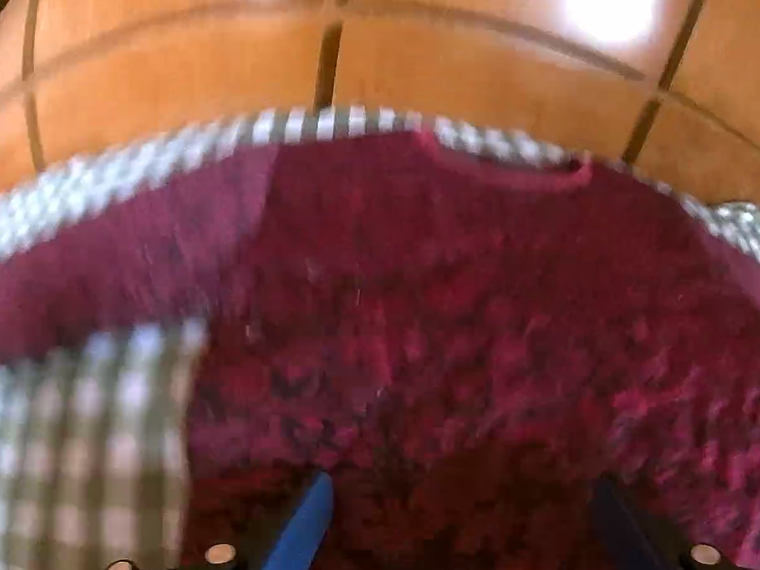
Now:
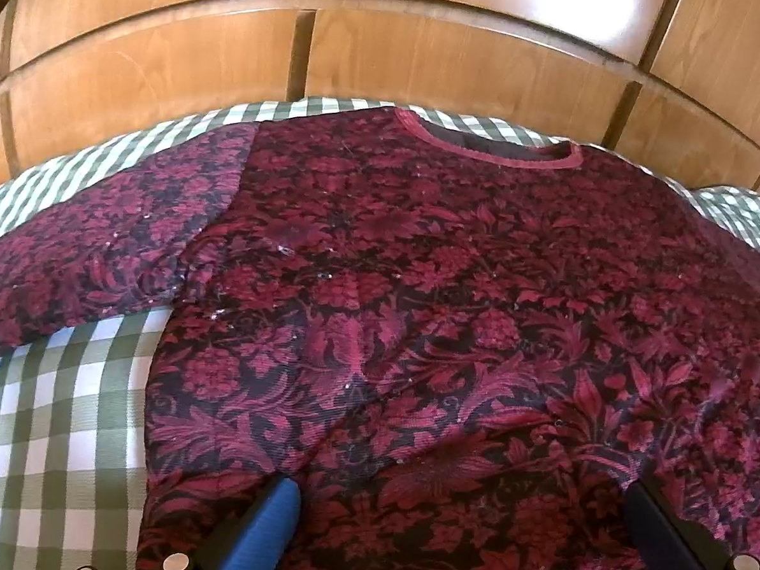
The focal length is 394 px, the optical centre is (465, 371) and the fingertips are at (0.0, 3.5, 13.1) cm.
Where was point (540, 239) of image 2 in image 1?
[549, 261]
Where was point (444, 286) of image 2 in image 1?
[461, 307]
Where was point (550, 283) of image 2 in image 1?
[558, 303]
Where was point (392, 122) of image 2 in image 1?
[412, 147]
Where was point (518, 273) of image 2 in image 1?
[529, 294]
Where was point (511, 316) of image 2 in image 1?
[523, 335]
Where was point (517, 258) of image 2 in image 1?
[528, 280]
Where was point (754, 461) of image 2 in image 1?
[740, 477]
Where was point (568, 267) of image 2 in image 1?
[576, 288]
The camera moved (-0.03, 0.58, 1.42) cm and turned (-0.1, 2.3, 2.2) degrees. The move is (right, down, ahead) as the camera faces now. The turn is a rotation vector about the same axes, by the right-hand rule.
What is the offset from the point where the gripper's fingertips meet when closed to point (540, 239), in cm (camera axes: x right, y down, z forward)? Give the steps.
Same point in image 1: (549, 261)
Lens distortion: too large to triangulate
Depth by eye ~ 20.0 cm
Right of the camera ~ 4.0 cm
Down from the camera ~ -7.1 cm
From the fingertips = (right, down, depth) - fingertips = (4.0, -7.1, 20.0) - (0.0, 3.5, 13.1) = (4.0, -10.6, 6.9) cm
Between the fingers? no
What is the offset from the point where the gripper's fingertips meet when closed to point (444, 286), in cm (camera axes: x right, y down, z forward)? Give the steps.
Same point in image 1: (461, 307)
Lens distortion: small
Without the rotation = (461, 307) rotated by (0.1, -2.3, -2.2) degrees = (443, 307)
Disparity in y = 307 - 286 = 21 px
Pixels from centre = 307 - 371 = -64 px
Depth = (focal length * move down - pixels from centre * move ahead) / disparity = (394 * 0.58 - (-64) * 1.42) / 21 = (228.52 - (-90.88)) / 21 = 319.4 / 21 = 15.2 cm
Right of the camera = (x - centre x) * depth / focal length = (444 - 465) * 15.2 / 394 = -0.8 cm
Down from the camera = (y - centre y) * depth / focal length = (286 - 371) * 15.2 / 394 = -3.3 cm
From the fingertips = (right, down, depth) - fingertips = (-0.8, -3.3, 15.2) - (0.0, 3.5, 13.1) = (-0.8, -6.8, 2.1) cm
Between the fingers? no
